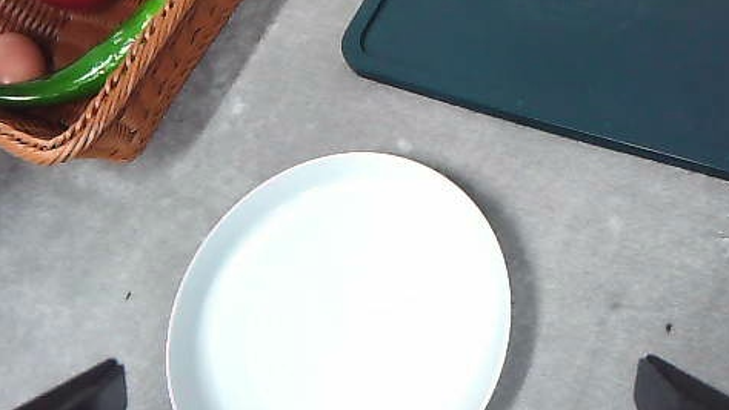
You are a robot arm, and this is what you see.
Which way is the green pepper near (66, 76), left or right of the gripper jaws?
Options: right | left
left

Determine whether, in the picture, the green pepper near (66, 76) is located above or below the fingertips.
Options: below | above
above

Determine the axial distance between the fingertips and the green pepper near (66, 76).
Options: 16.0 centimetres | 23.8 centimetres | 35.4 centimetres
35.4 centimetres

